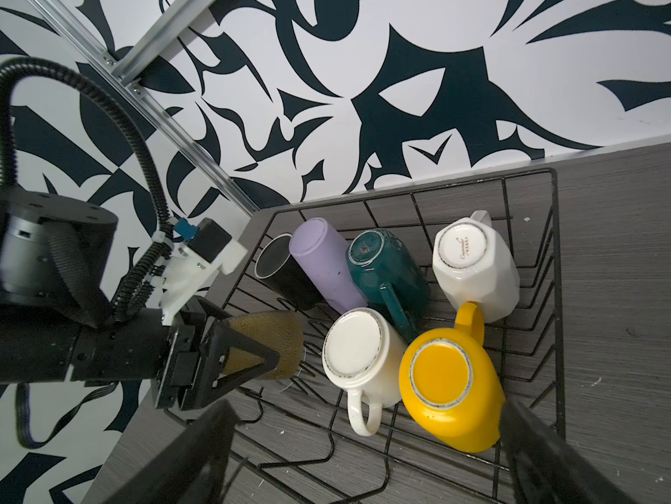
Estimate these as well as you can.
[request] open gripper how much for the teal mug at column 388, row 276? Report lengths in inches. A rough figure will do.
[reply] approx. 3 in
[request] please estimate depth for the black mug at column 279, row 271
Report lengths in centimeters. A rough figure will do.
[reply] approx. 42 cm
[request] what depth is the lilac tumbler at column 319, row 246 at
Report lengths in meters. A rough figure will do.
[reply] approx. 0.36 m
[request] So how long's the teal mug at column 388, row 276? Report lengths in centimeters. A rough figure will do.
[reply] approx. 13 cm
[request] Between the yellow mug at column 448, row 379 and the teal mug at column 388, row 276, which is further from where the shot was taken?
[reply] the teal mug
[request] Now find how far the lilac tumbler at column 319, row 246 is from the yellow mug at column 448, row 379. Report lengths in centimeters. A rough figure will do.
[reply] approx. 21 cm
